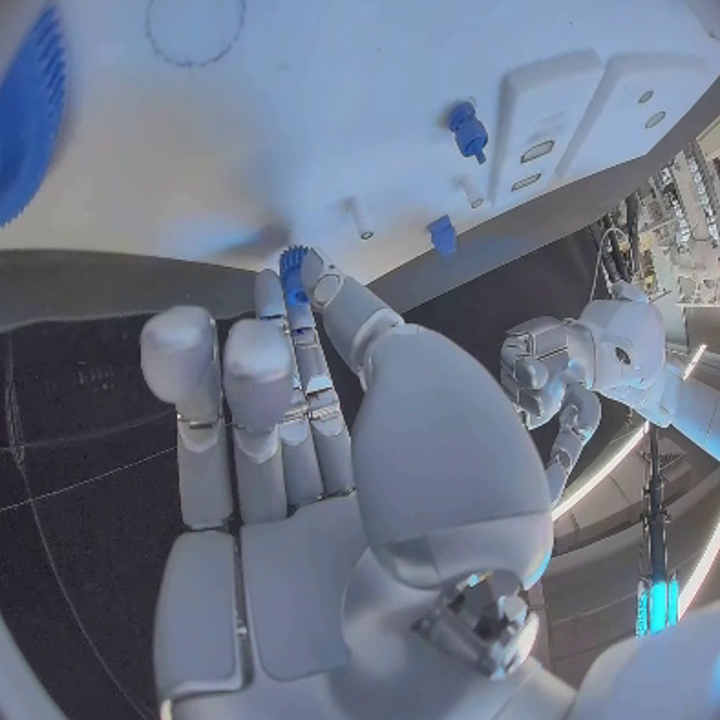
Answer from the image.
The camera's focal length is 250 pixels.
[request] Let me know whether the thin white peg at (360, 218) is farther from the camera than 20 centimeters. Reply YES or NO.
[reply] NO
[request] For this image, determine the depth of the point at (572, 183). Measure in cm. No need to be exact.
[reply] Roughly 17 centimeters from the viewpoint.
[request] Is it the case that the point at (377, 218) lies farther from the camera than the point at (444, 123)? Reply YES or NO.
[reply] YES
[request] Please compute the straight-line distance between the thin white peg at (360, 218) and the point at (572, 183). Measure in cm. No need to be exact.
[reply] Looks like 25 centimeters.
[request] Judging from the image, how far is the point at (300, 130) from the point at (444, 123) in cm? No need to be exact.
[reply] The distance is about 7 centimeters.
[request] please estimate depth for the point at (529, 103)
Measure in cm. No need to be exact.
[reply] 7 centimeters from the camera.
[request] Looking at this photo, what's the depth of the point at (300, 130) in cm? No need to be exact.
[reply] It's about 7 centimeters away.
